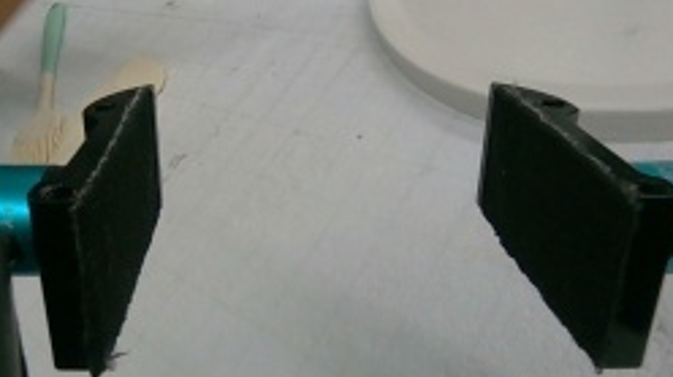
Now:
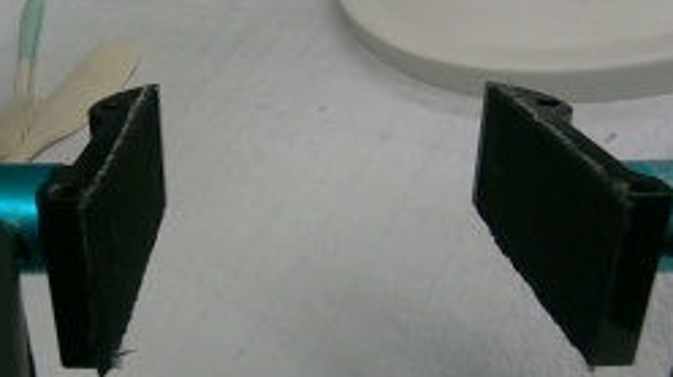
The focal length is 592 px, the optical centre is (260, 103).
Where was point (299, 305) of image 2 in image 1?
[344, 343]
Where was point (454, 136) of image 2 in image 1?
hidden
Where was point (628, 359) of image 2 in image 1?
on the gripper
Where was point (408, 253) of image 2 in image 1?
[455, 294]
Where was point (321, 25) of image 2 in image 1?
[355, 48]
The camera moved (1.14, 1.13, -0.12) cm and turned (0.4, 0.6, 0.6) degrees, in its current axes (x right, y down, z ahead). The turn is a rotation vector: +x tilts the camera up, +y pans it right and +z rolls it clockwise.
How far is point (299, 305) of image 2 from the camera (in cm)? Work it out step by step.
Match in image 1: (344, 343)
Lens distortion: small
With the camera's turn undone = (344, 343) rotated by (-0.4, -0.6, -0.6) degrees = (340, 347)
Parallax in y = 347 - 305 = 42 px
Pixels from centre = 347 - 103 = 244 px
Depth = (focal length * move down - pixels from centre * move ahead) / parallax = (592 * 1.13 - 244 * (-0.12)) / 42 = (668.96 - (-29.28)) / 42 = 698.24 / 42 = 16.6 cm
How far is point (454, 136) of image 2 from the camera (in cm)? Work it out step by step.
Match in image 1: hidden, so can't triangulate
Estimated depth: about 18.1 cm
